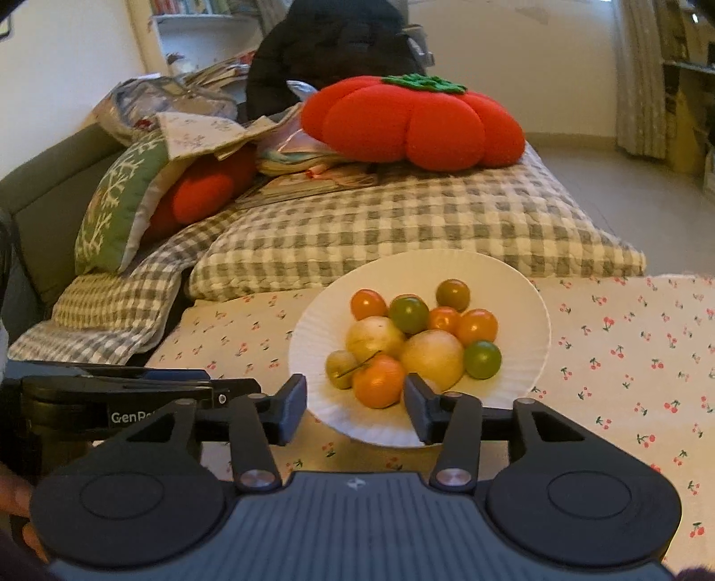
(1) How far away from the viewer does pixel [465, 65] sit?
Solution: 1615 mm
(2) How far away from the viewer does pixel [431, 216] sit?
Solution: 357 mm
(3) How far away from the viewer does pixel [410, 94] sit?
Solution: 404 mm
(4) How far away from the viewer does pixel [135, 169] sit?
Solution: 460 mm
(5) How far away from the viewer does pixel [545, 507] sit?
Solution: 43 mm
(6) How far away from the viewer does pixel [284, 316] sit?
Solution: 371 mm
